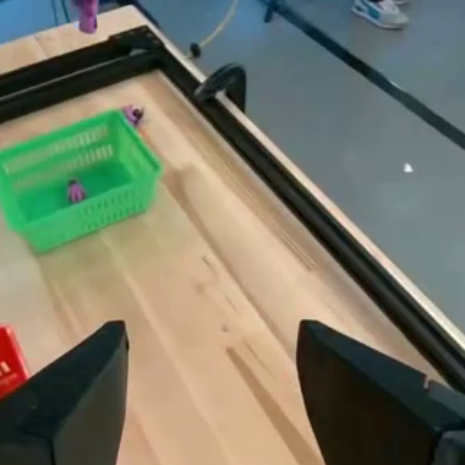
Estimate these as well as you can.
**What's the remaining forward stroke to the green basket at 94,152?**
Roughly 43.5cm.

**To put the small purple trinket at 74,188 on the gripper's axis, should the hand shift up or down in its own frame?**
You'd move down.

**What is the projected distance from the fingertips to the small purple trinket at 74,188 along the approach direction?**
40.1cm in the pointing direction.

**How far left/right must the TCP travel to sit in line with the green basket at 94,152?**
10.1cm left, approximately.

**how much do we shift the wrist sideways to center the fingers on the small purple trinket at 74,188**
Should be 12.0cm left.

